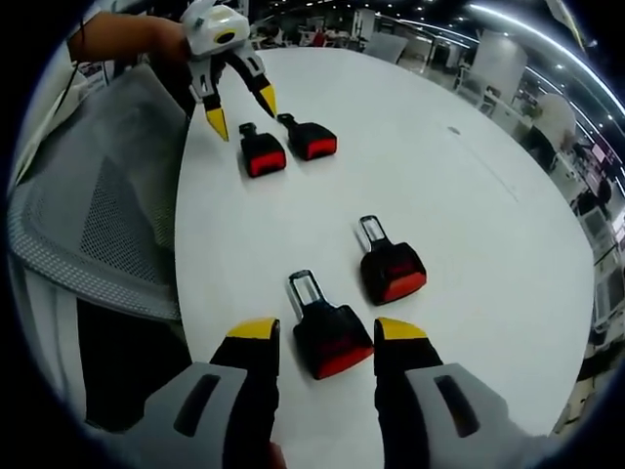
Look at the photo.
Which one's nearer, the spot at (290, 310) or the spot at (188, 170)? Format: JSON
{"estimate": "spot at (290, 310)"}
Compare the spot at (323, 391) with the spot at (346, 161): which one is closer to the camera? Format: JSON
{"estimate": "spot at (323, 391)"}
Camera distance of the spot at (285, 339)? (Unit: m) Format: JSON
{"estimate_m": 0.154}
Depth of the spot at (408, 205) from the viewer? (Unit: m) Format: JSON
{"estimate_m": 0.253}
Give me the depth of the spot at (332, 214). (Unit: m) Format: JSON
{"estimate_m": 0.232}
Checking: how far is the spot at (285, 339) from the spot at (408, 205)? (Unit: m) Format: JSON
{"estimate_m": 0.215}
